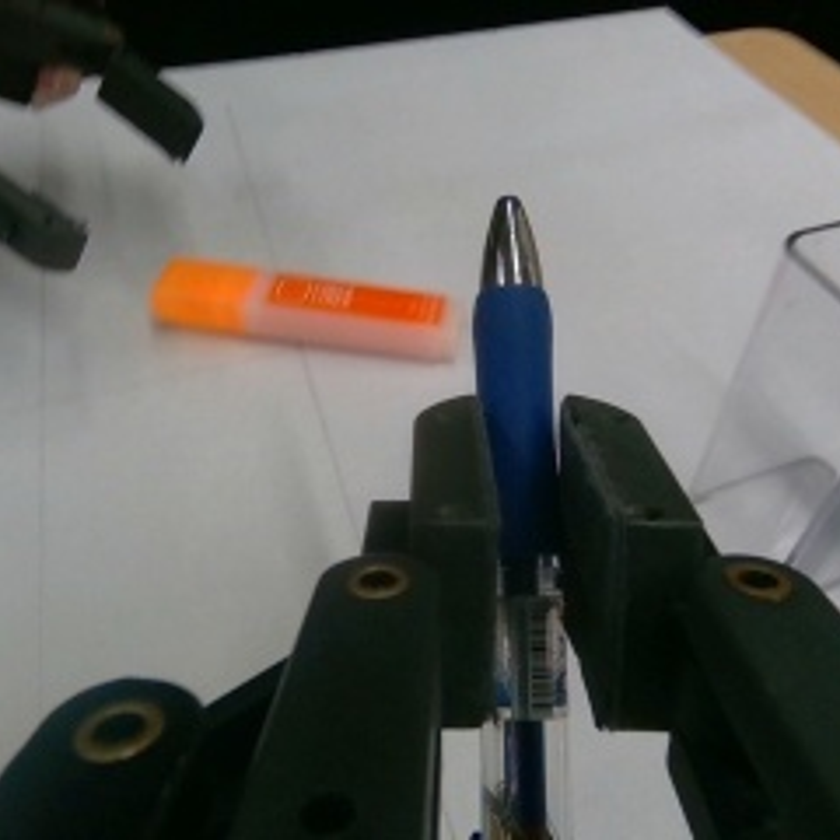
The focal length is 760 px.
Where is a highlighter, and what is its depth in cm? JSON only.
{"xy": [229, 299], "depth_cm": 27.9}
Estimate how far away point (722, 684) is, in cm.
6.2
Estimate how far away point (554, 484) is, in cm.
9.5
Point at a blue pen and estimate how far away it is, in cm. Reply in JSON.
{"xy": [523, 775], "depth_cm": 8.7}
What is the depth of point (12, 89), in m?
0.291
